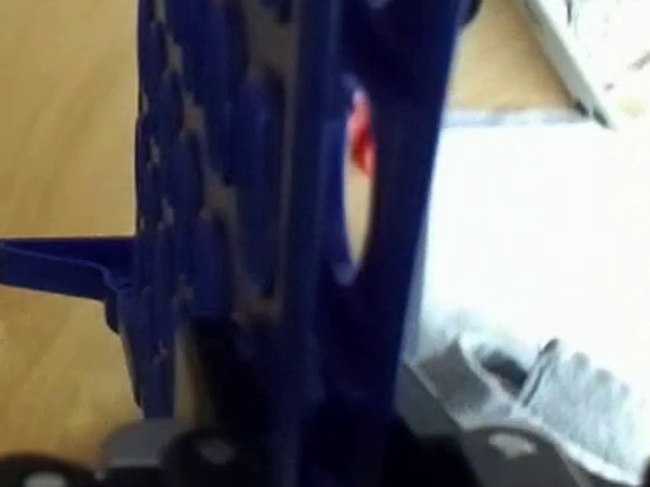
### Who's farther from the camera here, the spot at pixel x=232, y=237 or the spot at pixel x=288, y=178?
spot at pixel x=232, y=237

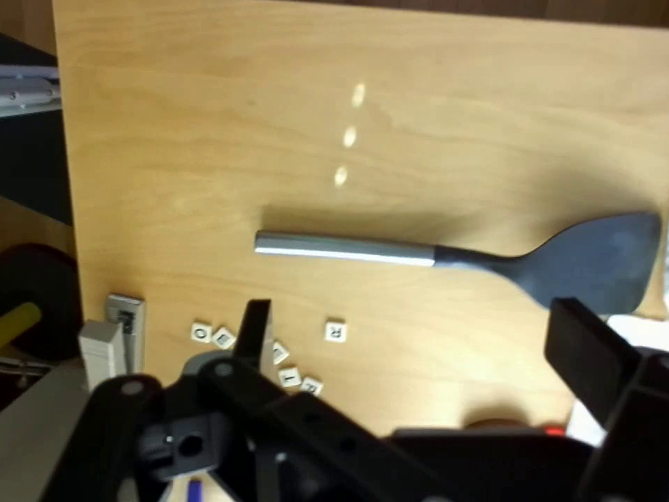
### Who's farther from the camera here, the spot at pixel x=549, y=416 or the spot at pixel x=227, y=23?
spot at pixel x=549, y=416

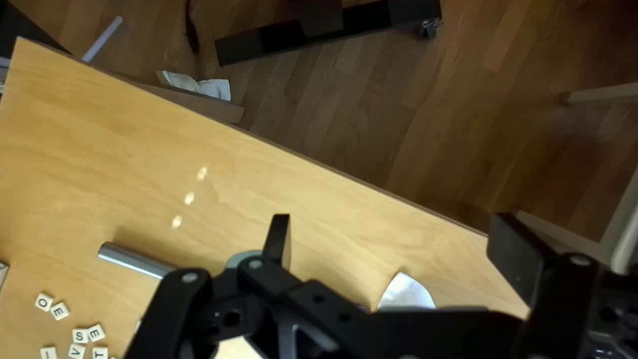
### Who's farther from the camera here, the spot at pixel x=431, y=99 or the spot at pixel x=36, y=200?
spot at pixel x=431, y=99

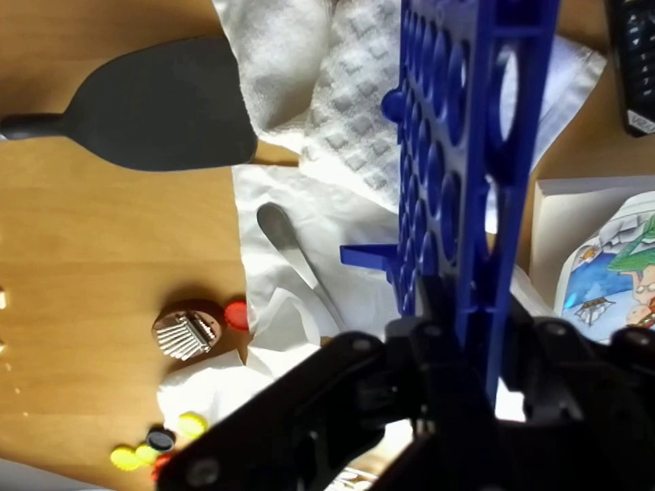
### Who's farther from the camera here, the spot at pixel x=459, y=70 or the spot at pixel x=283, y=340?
spot at pixel x=283, y=340

